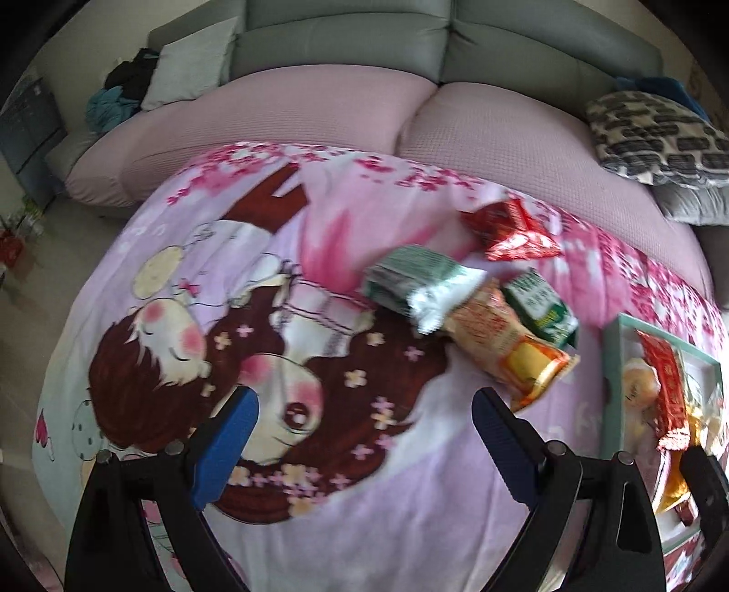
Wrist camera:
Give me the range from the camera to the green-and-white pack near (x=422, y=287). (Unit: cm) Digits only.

16.6

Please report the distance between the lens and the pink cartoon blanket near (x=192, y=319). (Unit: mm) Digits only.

201

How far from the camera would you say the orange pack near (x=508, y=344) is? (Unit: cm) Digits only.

15.1

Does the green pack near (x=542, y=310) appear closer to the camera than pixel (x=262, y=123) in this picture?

yes

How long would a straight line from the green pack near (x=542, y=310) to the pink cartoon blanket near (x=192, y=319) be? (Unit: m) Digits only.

0.275

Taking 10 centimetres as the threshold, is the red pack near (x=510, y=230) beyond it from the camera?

yes

